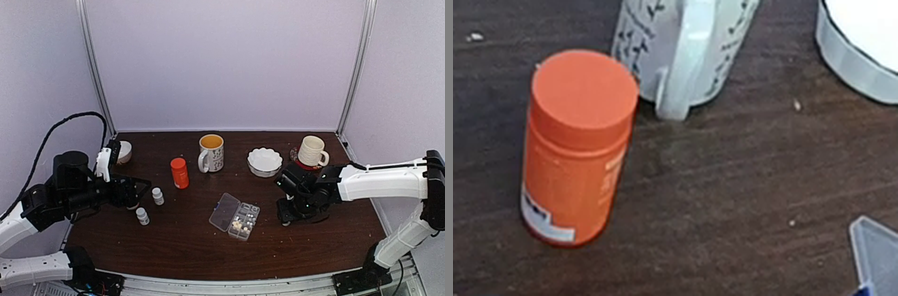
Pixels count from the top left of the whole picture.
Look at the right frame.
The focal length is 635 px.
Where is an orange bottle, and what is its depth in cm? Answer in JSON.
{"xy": [576, 148], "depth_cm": 29.1}
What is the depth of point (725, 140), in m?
0.45
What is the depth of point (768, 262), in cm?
39.9
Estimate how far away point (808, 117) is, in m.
0.49
